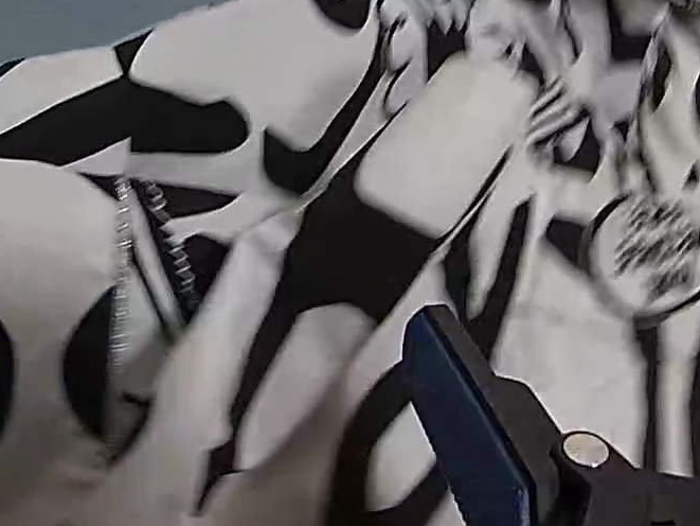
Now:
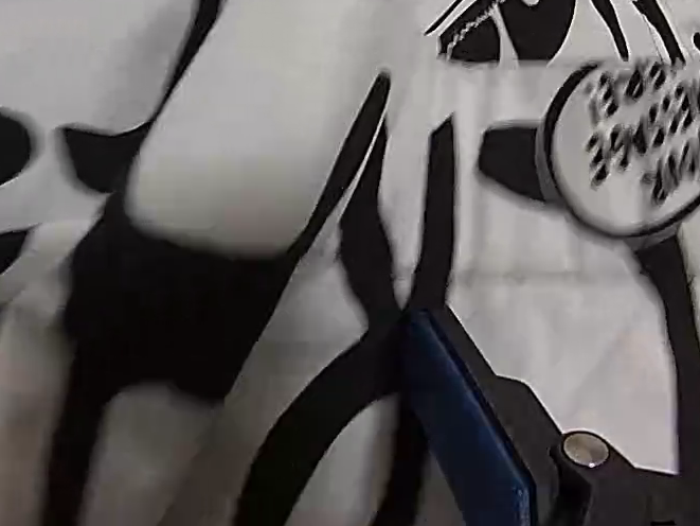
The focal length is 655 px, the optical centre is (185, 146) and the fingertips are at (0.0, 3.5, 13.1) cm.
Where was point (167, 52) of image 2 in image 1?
[336, 106]
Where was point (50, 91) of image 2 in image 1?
[263, 101]
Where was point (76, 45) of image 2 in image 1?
[286, 75]
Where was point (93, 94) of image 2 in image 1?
[287, 115]
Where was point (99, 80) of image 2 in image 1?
[293, 106]
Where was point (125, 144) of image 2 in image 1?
[302, 157]
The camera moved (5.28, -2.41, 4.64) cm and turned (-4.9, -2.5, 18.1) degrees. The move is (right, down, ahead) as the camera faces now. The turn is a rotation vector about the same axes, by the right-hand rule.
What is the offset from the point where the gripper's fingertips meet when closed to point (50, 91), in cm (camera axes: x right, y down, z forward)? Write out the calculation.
In image 1: (263, 101)
Lens distortion: small
Without the rotation = (263, 101) rotated by (4.9, 2.5, -18.1) degrees = (266, 18)
Shift in x = 266 − 50 = 216 px
Pixels from centre = 266 − 185 = 81 px
Depth = (focal length × move right − pixels from centre × move ahead) / shift = (655 × 5.28 − 81 × 4.64) / 216 = (3458.4 − 375.84) / 216 = 3082.56 / 216 = 14.3 cm
Right of the camera = (x − centre x) × depth / focal length = (50 − 185) × 14.3 / 655 = -2.9 cm
Down from the camera = (y − centre y) × depth / focal length = (91 − 146) × 14.3 / 655 = -1.2 cm
From the fingertips = (right, down, depth) − fingertips = (-2.9, -1.2, 14.3) − (0.0, 3.5, 13.1) = (-2.9, -4.7, 1.2) cm
Is that point where the fingertips would close? no
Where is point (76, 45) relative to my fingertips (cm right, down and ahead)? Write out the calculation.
In image 1: (286, 75)
Lens distortion: small
Without the rotation = (286, 75) rotated by (4.9, 2.5, -18.1) degrees = (280, -15)
Shift in x = 280 − 76 = 204 px
Pixels from centre = 280 − 185 = 95 px
Depth = (focal length × move right − pixels from centre × move ahead) / shift = (655 × 5.28 − 95 × 4.64) / 204 = (3458.4 − 440.8) / 204 = 3017.6 / 204 = 14.8 cm
Right of the camera = (x − centre x) × depth / focal length = (76 − 185) × 14.8 / 655 = -2.5 cm
Down from the camera = (y − centre y) × depth / focal length = (45 − 146) × 14.8 / 655 = -2.3 cm
From the fingertips = (right, down, depth) − fingertips = (-2.5, -2.3, 14.8) − (0.0, 3.5, 13.1) = (-2.5, -5.8, 1.7) cm
Is that point where the fingertips would close? no
